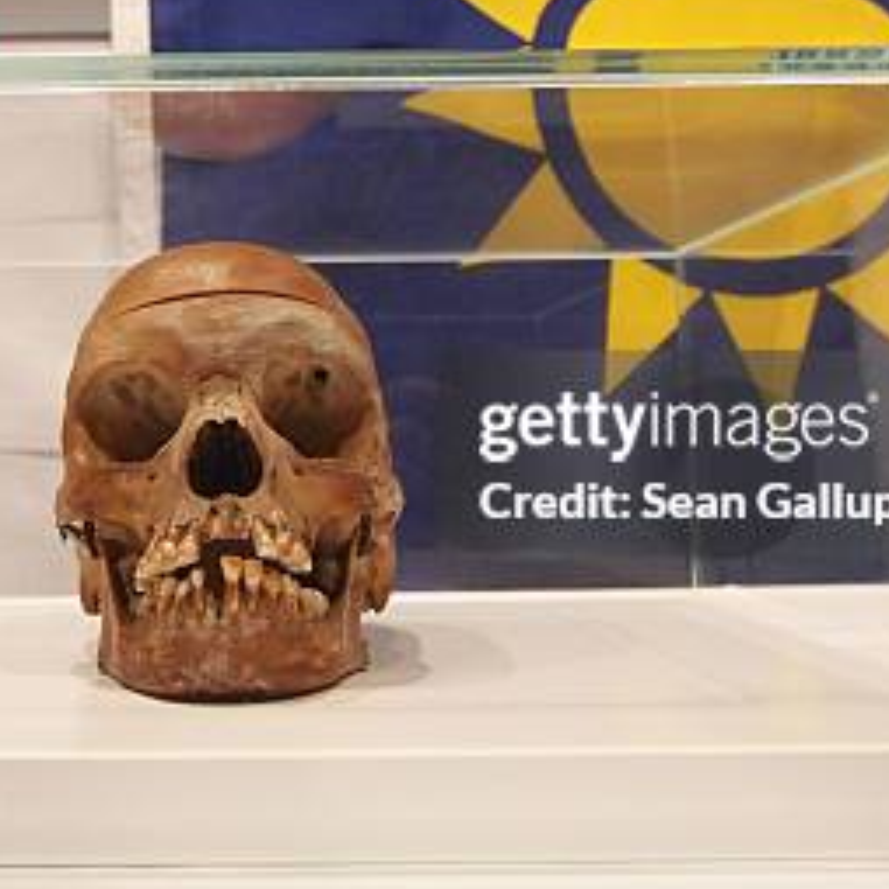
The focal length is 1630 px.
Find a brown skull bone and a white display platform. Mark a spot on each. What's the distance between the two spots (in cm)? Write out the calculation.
Brown skull bone: at (229, 477), depth ~ 81.0 cm
White display platform: at (257, 775), depth ~ 66.2 cm
Gap across the image ~ 9.8 cm
Depth gap = 81.0 - 66.2 = 14.8 cm
Total distance = sqrt(gap across the image**2 + depth gap**2) = sqrt(9.8**2 + 14.8**2) = 17.8 cm
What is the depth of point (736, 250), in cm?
103.0
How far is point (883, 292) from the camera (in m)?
0.93
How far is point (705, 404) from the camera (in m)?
1.01
